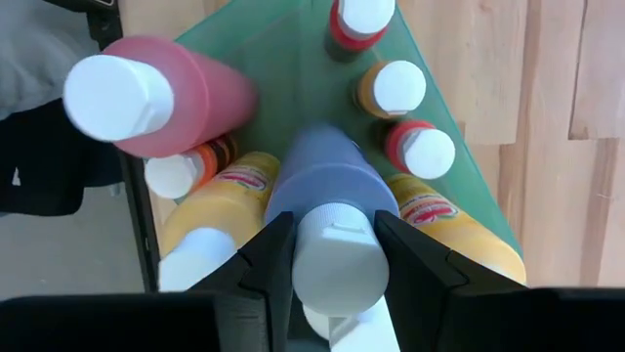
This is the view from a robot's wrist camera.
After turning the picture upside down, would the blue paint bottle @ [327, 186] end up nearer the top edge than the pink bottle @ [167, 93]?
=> Yes.
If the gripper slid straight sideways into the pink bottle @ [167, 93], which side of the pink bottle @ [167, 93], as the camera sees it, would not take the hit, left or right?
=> Left.
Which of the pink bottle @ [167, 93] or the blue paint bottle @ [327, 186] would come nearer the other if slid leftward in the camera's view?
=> The blue paint bottle.
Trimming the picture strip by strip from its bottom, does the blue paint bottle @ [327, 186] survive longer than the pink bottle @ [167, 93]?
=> No.
